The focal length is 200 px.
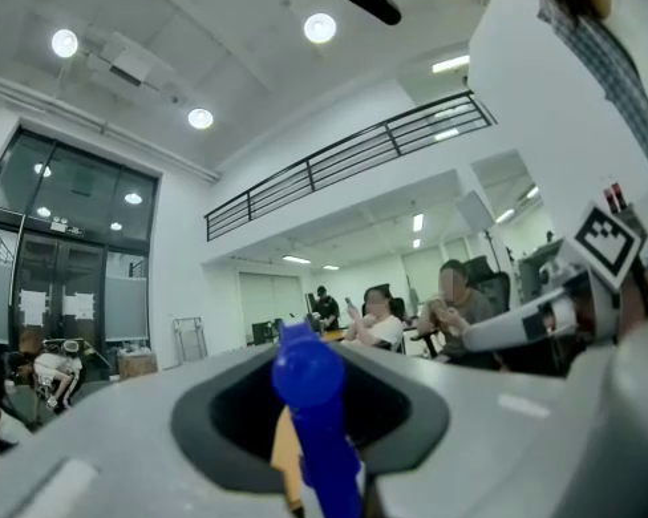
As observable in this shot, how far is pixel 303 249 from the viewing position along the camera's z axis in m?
4.04

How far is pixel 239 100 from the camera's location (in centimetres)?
274.3

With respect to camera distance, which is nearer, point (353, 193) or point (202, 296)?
point (353, 193)

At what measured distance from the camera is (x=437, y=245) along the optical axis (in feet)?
18.69

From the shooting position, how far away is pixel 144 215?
260.4 centimetres

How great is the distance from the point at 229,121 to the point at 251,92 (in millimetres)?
771

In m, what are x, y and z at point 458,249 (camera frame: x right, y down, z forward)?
(3.991, -0.253, 5.509)

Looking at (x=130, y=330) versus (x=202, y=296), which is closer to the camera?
(x=130, y=330)

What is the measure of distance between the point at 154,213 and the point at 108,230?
87.6cm

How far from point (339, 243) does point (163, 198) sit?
350.9cm

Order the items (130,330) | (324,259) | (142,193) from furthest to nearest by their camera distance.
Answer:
1. (324,259)
2. (142,193)
3. (130,330)

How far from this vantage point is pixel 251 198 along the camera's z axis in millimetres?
3174

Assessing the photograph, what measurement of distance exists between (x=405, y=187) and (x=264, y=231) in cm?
199.2

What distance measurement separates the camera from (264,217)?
290.9cm

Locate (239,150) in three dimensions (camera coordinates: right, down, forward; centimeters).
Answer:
(-156.7, -208.4, 328.9)

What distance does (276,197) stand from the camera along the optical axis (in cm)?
302.4

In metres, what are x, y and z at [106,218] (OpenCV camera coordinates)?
(-3.308, -0.593, 1.982)

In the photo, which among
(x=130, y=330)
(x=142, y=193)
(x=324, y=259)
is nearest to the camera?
(x=130, y=330)

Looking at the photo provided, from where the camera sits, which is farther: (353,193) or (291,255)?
(291,255)

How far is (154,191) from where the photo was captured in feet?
9.28

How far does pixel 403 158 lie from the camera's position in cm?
214.3

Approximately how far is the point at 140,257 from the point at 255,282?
2512mm

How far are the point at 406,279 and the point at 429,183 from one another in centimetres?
389.7
